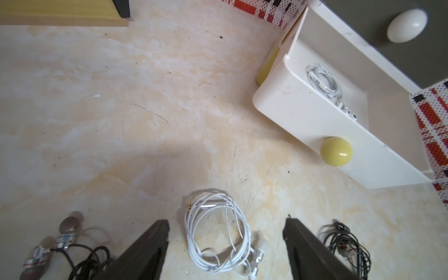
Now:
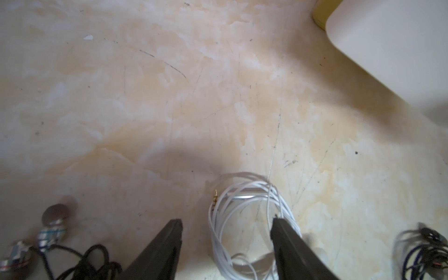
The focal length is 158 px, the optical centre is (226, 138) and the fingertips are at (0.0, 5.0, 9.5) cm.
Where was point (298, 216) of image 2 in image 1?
[249, 218]
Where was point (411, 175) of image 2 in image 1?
[327, 186]
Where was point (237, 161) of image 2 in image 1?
[205, 180]
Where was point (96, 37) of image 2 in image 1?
[102, 95]
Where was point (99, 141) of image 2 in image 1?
[102, 170]
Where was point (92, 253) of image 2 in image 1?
[96, 252]
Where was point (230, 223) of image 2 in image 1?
[200, 225]
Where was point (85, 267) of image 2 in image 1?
[91, 263]
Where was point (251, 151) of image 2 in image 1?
[215, 173]
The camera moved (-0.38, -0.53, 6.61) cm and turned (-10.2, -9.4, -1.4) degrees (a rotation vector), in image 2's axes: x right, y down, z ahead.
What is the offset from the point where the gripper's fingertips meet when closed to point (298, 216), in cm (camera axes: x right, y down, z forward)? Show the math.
Same point in image 1: (249, 218)
Lens distortion: small
Without the rotation = (249, 218) rotated by (10.2, 9.4, 1.4) degrees = (272, 188)
Parallax in y = 188 − 216 = -28 px
Pixels from centre = 188 − 138 = 50 px
Depth = (focal length × move down − pixels from centre × move ahead) / parallax = (158 × (-0.53) − 50 × 6.61) / (-28) = (-83.74 − 330.5) / (-28) = -414.24 / (-28) = 14.8 cm
Right of the camera ≈ 6.8 cm
Down from the camera ≈ 6.9 cm
From the fingertips = (right, down, depth) − fingertips = (6.8, 6.9, 14.8) − (0.0, 5.0, 9.5) = (6.8, 1.9, 5.3) cm
Between the fingers? no
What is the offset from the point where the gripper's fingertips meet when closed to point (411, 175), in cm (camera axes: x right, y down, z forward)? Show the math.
Same point in image 1: (327, 186)
Lens distortion: small
Without the rotation = (327, 186) rotated by (10.2, 9.4, 1.4) degrees = (362, 164)
Parallax in x = 362 − 411 = -49 px
Pixels from centre = 362 − 226 = 136 px
Depth = (focal length × move right − pixels from centre × move ahead) / parallax = (158 × (-0.38) − 136 × 6.61) / (-49) = (-60.04 − 898.96) / (-49) = -959 / (-49) = 19.6 cm
Right of the camera ≈ 23.2 cm
Down from the camera ≈ 4.4 cm
From the fingertips = (right, down, depth) − fingertips = (23.2, 4.4, 19.6) − (0.0, 5.0, 9.5) = (23.2, -0.6, 10.1) cm
Between the fingers? no
